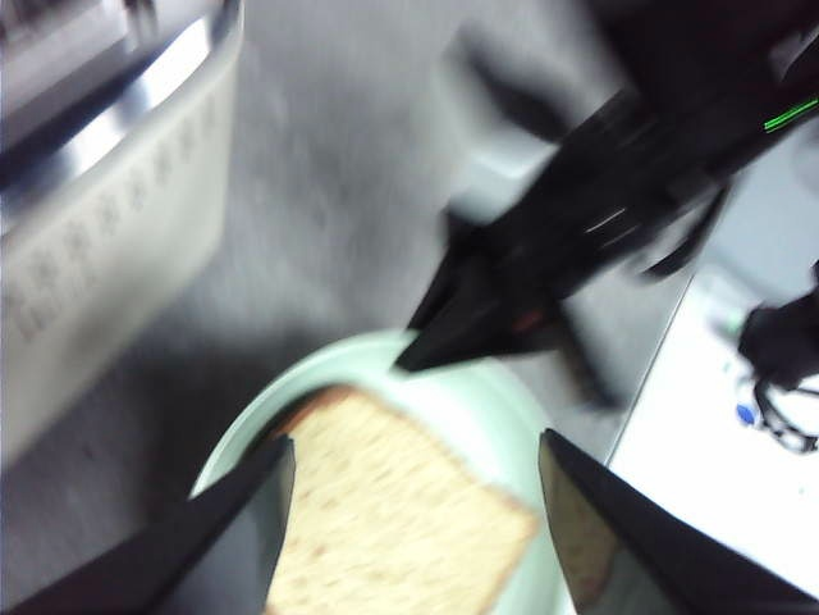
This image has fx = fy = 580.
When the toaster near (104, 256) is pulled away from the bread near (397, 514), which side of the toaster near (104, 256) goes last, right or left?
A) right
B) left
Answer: A) right
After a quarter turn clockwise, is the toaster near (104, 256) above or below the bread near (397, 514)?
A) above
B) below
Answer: A) above
